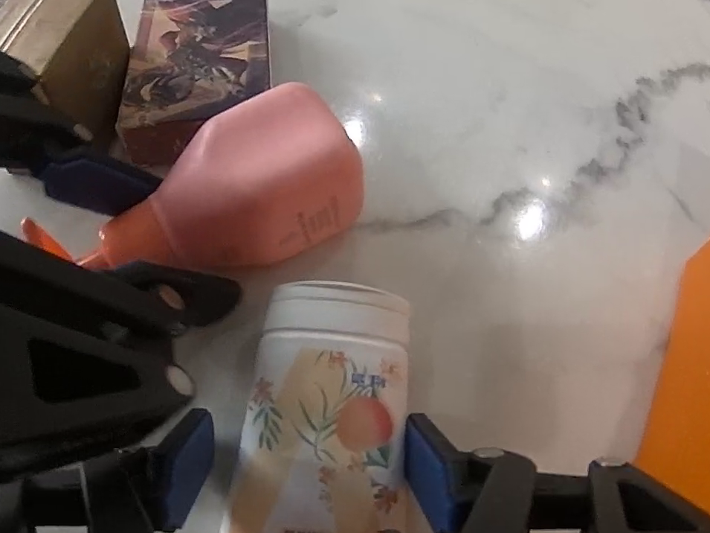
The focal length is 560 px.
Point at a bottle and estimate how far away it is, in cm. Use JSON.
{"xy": [259, 188], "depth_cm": 15.4}
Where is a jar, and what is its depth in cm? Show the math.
Position in the image: (326, 412)
Edges: (244, 419), (405, 421)
Span in pixels = sqrt((405 - 244)^2 + (421 - 419)^2) = 161 px
Physical span ≈ 4.1 cm
Depth = focal length * physical span / span in pixels = 560 * 4.1 / 161 = 14.3 cm
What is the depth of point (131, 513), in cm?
7.3
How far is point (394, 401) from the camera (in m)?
0.14
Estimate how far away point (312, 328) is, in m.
0.14
